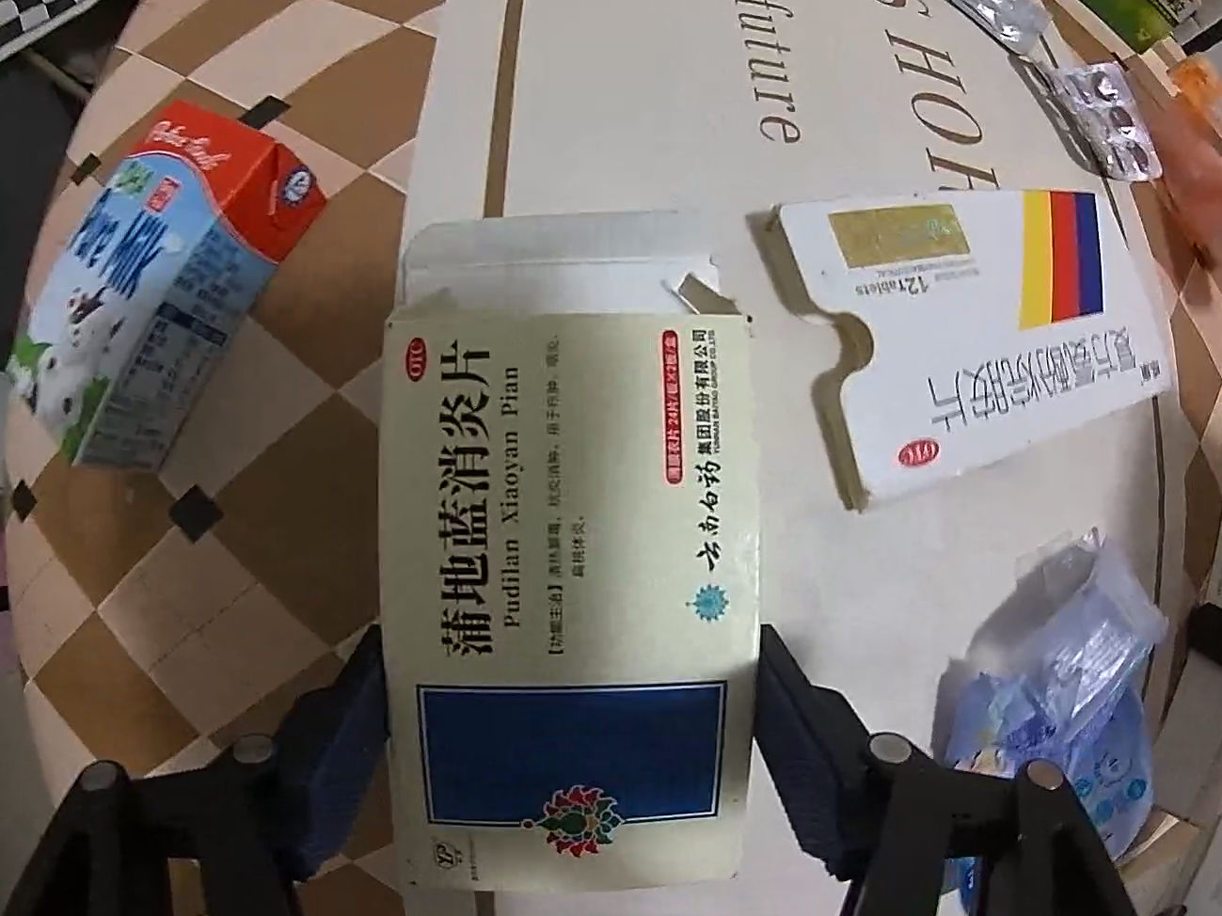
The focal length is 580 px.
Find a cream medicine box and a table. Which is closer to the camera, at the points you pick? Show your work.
Cream medicine box: pixel (573, 594), depth ≈ 10.0 cm
Table: pixel (338, 55), depth ≈ 13.2 cm
Depths: 10.0 < 13.2
Closer to the camera: cream medicine box
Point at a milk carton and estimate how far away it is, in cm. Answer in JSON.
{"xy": [161, 284], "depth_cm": 9.9}
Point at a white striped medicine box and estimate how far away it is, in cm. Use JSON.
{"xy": [989, 331], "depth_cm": 12.4}
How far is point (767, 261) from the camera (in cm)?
12.6
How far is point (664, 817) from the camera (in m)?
0.096
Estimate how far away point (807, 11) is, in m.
0.130
